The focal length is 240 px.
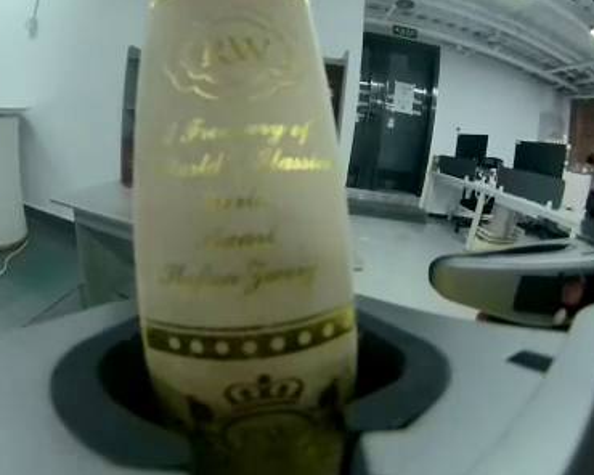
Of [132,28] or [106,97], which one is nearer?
[132,28]

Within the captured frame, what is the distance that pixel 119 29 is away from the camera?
2.163 ft

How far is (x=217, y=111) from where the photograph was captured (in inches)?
2.10

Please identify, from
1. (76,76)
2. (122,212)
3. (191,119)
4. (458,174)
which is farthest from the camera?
(458,174)

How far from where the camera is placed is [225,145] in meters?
0.06

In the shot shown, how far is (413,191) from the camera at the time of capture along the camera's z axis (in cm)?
386.4

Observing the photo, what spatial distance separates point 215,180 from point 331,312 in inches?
1.94

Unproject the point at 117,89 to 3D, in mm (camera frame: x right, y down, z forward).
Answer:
(-827, -655, 786)

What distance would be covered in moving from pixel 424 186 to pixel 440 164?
454 mm

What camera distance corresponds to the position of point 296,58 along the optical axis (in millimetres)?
63

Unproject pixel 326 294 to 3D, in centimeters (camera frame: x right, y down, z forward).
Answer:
(0.8, 1.6, 7.1)

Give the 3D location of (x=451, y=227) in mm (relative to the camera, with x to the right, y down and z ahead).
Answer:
(2418, -66, 3608)

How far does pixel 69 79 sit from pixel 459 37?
472.9cm

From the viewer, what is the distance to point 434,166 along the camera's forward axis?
11.575 ft

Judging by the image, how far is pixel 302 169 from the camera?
63 mm

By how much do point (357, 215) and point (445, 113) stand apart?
2.19 metres

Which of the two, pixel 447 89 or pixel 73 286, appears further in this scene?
pixel 447 89

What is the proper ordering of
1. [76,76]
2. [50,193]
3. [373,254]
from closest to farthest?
[76,76] < [50,193] < [373,254]

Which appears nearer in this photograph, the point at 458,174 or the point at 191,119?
the point at 191,119

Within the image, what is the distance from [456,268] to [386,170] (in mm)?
3947

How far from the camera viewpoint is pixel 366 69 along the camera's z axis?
3041mm

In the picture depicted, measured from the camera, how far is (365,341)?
0.275 feet

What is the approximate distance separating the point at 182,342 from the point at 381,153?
13.136ft
